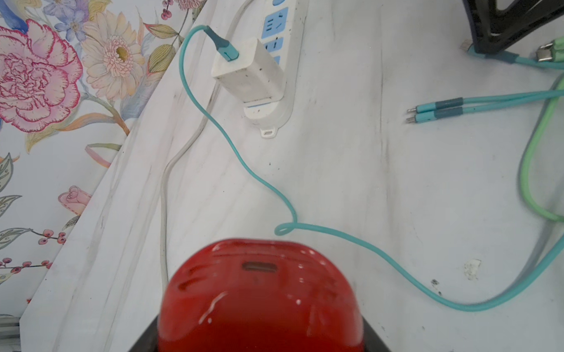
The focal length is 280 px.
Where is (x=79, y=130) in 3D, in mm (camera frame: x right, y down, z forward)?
(-368, -78, 476)

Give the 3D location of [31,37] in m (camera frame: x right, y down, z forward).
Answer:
(-0.377, -0.195, 0.386)

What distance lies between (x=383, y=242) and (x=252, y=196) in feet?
0.46

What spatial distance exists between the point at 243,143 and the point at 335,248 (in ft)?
0.54

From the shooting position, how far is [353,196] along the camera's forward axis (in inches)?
9.73

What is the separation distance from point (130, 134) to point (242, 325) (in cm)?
51.9

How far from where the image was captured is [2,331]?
0.50 m

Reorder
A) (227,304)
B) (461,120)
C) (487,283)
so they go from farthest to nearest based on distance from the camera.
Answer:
(461,120) → (487,283) → (227,304)

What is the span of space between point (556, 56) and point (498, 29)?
4.3 cm

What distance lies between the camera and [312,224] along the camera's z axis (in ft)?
0.84

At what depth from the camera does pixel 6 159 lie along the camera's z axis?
16.59 inches

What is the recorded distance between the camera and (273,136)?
12.28 inches

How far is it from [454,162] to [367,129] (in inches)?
2.88

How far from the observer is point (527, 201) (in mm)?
189

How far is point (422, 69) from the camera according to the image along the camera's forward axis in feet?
0.82

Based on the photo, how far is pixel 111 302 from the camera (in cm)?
37.2

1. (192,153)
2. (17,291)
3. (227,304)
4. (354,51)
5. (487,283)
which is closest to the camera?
(227,304)

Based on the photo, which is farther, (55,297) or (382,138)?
(55,297)

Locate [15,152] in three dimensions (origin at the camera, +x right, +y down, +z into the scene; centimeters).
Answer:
(-44.1, -3.7, 42.4)

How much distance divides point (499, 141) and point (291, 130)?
0.574 ft

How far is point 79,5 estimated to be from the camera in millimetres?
410

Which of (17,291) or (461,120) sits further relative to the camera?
(17,291)

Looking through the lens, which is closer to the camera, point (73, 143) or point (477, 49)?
point (477, 49)
